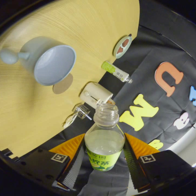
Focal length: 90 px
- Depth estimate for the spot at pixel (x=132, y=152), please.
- approx. 7.9 centimeters
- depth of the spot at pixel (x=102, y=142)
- approx. 10.2 centimeters
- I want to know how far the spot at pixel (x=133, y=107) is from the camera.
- approx. 71.3 centimeters
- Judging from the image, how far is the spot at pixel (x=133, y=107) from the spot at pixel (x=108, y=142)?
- approx. 67.7 centimeters
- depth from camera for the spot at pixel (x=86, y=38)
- approx. 22.7 centimeters
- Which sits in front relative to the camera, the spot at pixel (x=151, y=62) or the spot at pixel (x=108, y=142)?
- the spot at pixel (x=108, y=142)
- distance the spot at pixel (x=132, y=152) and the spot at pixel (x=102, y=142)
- approx. 4.1 centimeters
